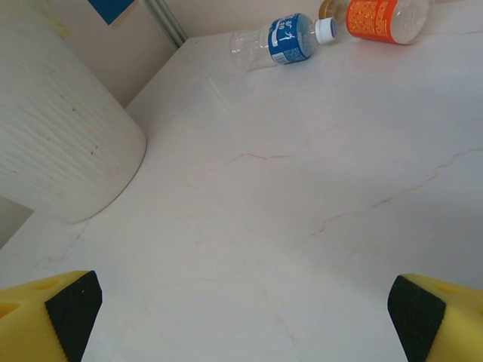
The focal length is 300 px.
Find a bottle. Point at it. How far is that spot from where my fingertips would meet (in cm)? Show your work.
Where the fingertips would meet: pixel (244, 287), depth ≈ 9.4 cm
Bottle: pixel (285, 41), depth ≈ 42.1 cm
Forward = object depth - fingertip depth = 42.1 - 9.4 = 32.7 cm
Right of the fingertips ≈ 6.4 cm
Down from the fingertips ≈ -23.2 cm
Distance = √(forward² + right² + down²) = √(32.7² + 6.4² + (-23.2)²) = 40.6 cm
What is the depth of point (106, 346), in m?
0.317
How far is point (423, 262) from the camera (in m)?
0.226
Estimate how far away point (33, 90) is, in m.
0.351
